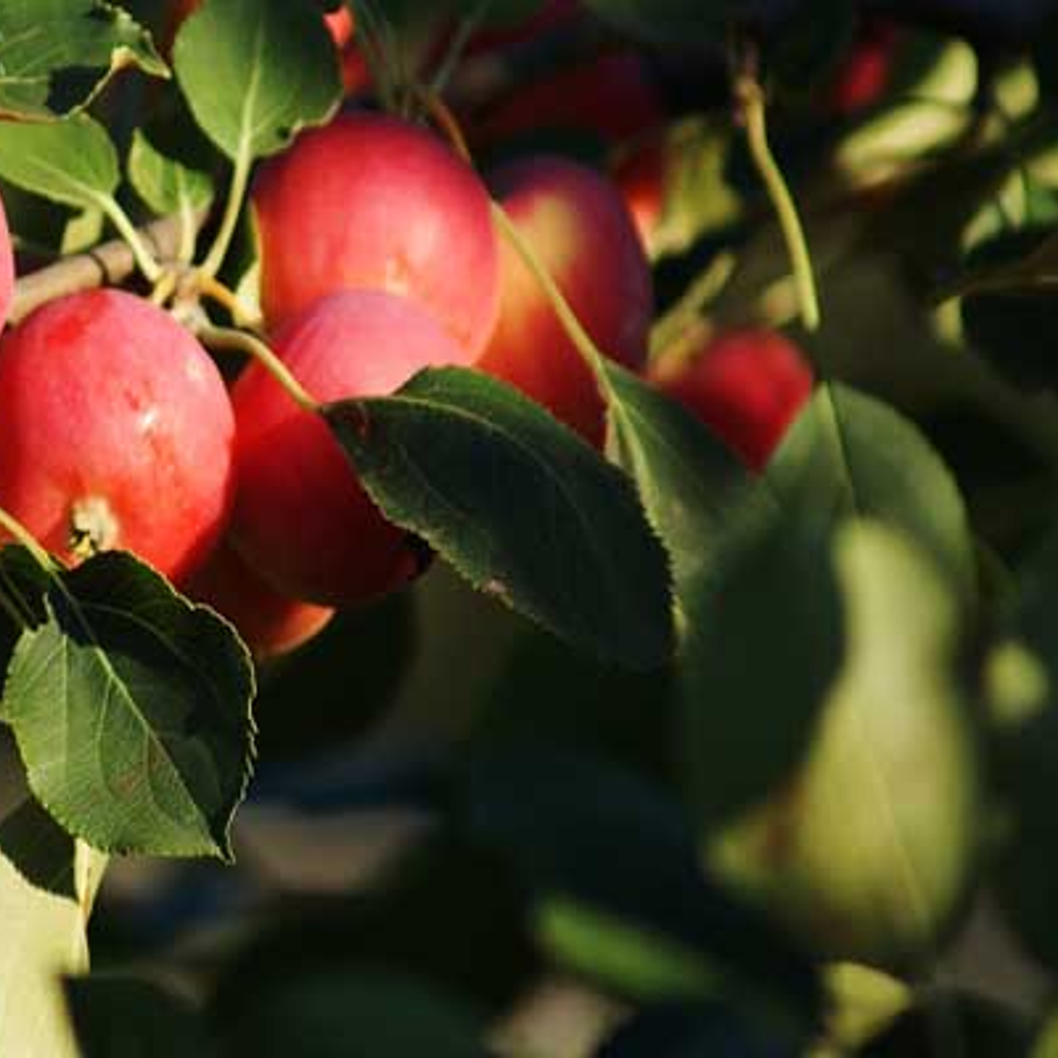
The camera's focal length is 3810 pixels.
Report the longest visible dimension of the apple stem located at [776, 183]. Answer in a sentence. A ruler laid along the apple stem located at [776, 183] would read about 1.6 inches.
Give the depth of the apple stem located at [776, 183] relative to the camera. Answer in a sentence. The camera depth at the apple stem located at [776, 183] is 20.5 inches.
